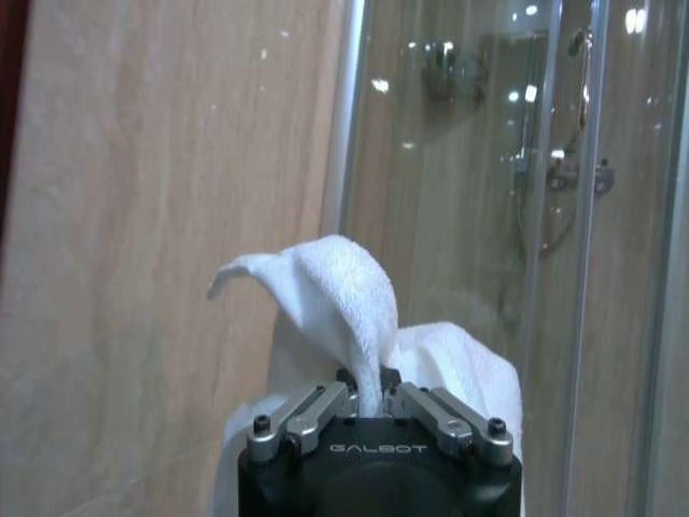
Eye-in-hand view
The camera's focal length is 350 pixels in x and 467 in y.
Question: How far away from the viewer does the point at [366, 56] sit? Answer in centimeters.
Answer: About 73.8 cm

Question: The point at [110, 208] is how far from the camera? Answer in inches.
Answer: About 13.9 in

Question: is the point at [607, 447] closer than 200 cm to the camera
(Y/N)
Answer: Y

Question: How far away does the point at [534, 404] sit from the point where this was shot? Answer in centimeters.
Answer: About 57.8 cm

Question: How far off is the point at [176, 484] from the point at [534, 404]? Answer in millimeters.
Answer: About 546 mm

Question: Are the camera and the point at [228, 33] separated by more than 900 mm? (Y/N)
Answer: N

